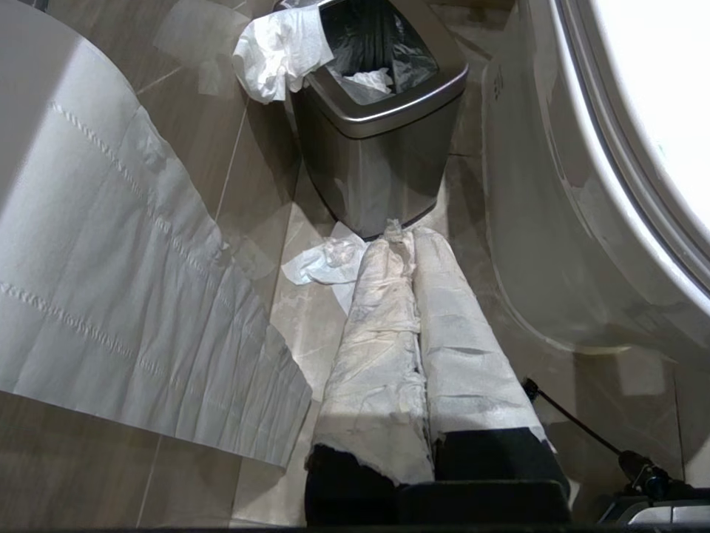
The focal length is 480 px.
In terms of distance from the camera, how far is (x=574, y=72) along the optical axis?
38.2cm

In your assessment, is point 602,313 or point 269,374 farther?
point 602,313

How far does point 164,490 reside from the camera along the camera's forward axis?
0.441 m

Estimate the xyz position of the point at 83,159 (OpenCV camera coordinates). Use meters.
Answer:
(-0.085, -0.033, 0.150)

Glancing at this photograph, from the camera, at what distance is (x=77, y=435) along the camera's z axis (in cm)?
30.8

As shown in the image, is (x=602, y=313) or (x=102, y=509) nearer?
(x=102, y=509)

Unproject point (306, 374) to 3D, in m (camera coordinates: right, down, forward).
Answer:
(-0.073, 0.163, 0.718)

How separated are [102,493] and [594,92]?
46.8 cm

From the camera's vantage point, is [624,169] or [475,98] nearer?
[624,169]

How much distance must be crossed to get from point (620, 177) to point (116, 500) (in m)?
0.446

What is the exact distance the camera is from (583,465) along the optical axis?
65.4 cm

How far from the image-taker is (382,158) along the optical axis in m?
0.593

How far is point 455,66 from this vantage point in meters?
0.547

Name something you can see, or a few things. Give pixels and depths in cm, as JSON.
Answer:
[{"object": "toilet bowl", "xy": [538, 244], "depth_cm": 59.6}]

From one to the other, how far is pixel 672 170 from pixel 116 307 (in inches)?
12.83

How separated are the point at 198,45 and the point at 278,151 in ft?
0.982

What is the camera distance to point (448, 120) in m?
0.585

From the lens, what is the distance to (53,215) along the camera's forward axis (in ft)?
0.463
